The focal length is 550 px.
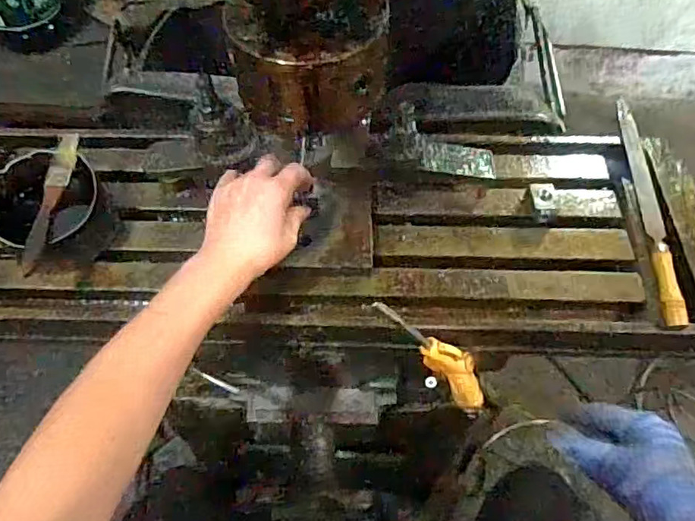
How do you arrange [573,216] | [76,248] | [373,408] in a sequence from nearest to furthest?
[76,248] < [573,216] < [373,408]

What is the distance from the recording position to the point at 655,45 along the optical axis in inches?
68.76

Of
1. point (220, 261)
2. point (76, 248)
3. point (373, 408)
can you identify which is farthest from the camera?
point (373, 408)

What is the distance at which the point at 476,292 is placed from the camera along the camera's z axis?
0.522 m

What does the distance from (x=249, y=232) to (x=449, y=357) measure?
21.1cm

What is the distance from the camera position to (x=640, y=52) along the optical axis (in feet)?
5.809

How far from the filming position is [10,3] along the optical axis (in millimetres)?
1279

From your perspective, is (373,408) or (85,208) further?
(373,408)

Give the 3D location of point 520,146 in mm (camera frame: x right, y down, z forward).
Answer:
(195, -129, 622)

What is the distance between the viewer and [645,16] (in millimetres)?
1656

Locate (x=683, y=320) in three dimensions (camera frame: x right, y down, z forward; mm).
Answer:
(295, 53, 488)

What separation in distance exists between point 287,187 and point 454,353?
21.0 cm

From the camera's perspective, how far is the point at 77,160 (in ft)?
1.725

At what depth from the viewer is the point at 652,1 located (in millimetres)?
1613

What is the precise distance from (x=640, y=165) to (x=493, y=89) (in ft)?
0.577

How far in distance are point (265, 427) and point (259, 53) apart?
0.416 m

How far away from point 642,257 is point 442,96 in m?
0.266

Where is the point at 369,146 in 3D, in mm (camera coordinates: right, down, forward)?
(22, -116, 554)

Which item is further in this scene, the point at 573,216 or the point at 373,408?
the point at 373,408

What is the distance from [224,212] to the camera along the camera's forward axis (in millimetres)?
449

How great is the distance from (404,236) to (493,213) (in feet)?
0.319

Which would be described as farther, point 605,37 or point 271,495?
point 605,37

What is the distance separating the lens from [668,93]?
6.213ft
